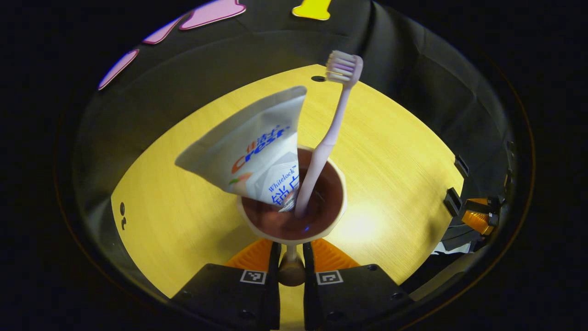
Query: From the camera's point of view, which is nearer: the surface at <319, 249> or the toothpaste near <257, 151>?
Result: the toothpaste near <257, 151>
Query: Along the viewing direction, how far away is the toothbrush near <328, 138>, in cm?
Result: 10.1 cm
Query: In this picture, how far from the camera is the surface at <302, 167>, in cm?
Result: 11.9 cm
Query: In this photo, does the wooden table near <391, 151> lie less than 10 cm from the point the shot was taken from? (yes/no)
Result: no
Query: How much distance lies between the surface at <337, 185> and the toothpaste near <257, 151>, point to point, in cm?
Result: 7.0 cm
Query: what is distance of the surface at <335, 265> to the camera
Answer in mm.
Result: 77 mm
